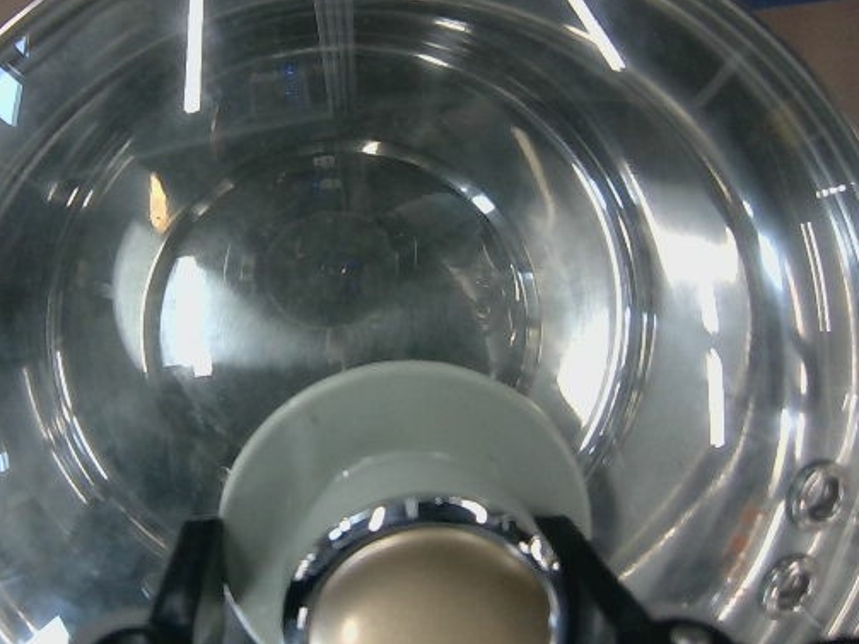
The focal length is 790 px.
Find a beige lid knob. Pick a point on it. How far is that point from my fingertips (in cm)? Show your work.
Where the fingertips would meet: at (376, 554), depth ≈ 16.0 cm
Beige lid knob: at (436, 597), depth ≈ 12.0 cm
Forward = object depth - fingertip depth = 12.0 - 16.0 = -4.0 cm
Right of the fingertips ≈ 0.6 cm
Down from the fingertips ≈ -0.8 cm
Distance = sqrt(forward^2 + right^2 + down^2) = sqrt((-4.0)^2 + 0.6^2 + (-0.8)^2) = 4.1 cm
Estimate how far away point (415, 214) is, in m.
0.269
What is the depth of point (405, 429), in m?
0.140
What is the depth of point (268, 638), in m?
0.141
